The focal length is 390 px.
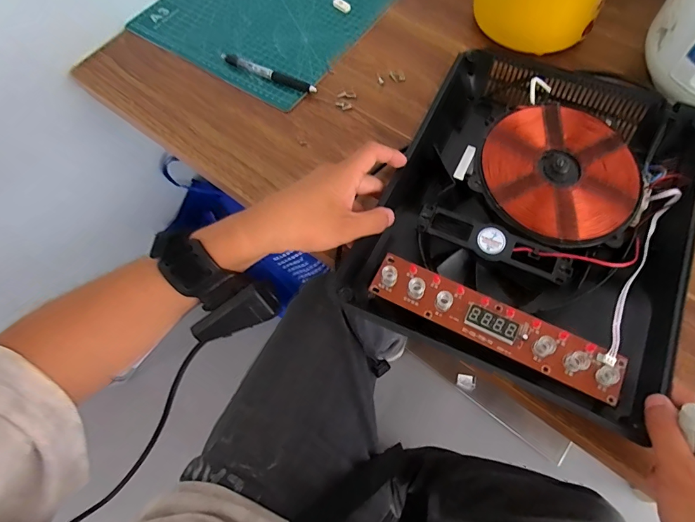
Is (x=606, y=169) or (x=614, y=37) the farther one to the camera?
(x=614, y=37)

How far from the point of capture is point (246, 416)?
0.519 metres

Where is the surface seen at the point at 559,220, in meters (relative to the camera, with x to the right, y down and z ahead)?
(0.195, -0.037, 0.343)

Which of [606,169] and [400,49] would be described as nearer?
[606,169]

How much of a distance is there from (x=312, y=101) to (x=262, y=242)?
0.902 ft

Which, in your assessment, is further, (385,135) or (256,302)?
(385,135)

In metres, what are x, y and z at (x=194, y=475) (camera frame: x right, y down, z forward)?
(-0.184, 0.264, 0.507)

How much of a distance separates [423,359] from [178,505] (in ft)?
2.320

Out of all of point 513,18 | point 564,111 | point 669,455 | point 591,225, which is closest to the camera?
point 669,455

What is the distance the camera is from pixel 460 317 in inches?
12.63

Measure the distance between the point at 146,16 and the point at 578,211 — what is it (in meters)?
0.647

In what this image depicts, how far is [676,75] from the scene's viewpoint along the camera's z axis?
1.303 ft

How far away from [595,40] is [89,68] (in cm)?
69.6

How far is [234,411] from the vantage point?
1.780ft

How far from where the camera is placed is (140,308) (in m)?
0.317

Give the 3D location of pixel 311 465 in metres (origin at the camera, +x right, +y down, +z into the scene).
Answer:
(-0.040, 0.243, 0.476)

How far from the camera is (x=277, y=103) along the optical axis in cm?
51.3

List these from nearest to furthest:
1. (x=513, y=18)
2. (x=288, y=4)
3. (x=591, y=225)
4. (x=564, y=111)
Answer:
(x=591, y=225), (x=564, y=111), (x=513, y=18), (x=288, y=4)

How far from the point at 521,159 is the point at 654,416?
0.242m

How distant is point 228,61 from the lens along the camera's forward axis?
0.537 metres

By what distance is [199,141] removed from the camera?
18.18 inches

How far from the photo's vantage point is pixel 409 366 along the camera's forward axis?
1.042 meters

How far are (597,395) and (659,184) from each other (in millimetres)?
231
